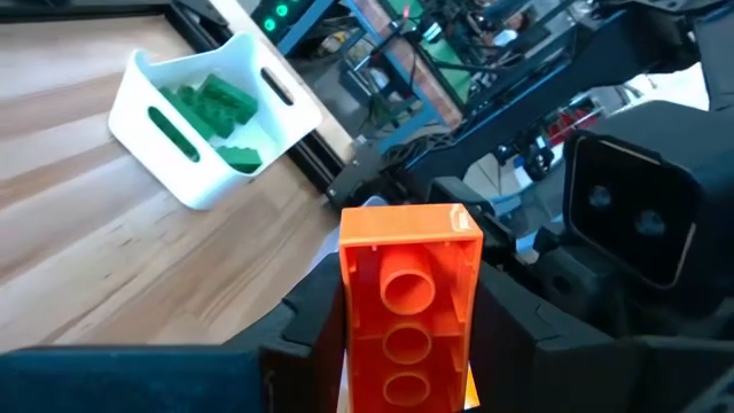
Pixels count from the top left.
the red-orange studded block located at (407, 301) ↔ the surface at (352, 114) distance	2351 millimeters
the surface at (149, 294) ↔ the surface at (224, 248) distance	84 millimeters
the surface at (123, 254) ↔ the surface at (385, 24) distance	1394 millimeters
the surface at (229, 69) ↔ the surface at (244, 251) distance	225 millimeters
